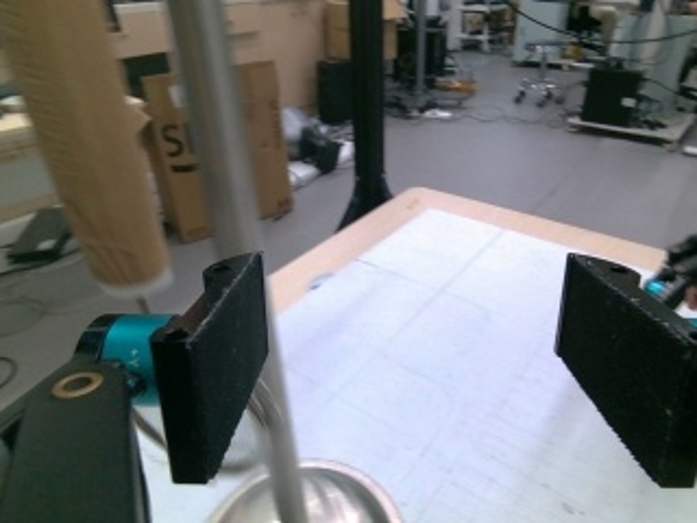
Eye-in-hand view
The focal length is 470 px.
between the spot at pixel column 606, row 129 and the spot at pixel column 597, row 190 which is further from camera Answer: spot at pixel column 606, row 129
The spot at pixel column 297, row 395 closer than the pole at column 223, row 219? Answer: no
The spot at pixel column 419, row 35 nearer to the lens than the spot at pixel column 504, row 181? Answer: no
